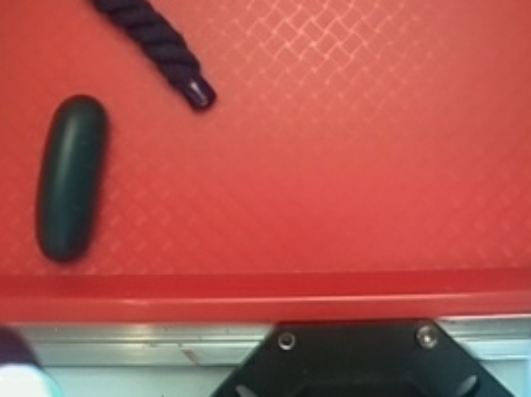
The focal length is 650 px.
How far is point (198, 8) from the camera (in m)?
0.319
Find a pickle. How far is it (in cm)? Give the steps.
Location: (72, 174)
Opposite edges: (59, 262), (82, 98)
Size in pixels = √((82 − 59)² + (262 − 98)²) = 166 px
True size ≈ 7.6 cm
Depth = focal length × true size ÷ size in pixels = 650 × 7.6 ÷ 166 = 29.8 cm
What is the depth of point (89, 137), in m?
0.298
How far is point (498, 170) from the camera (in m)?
0.315
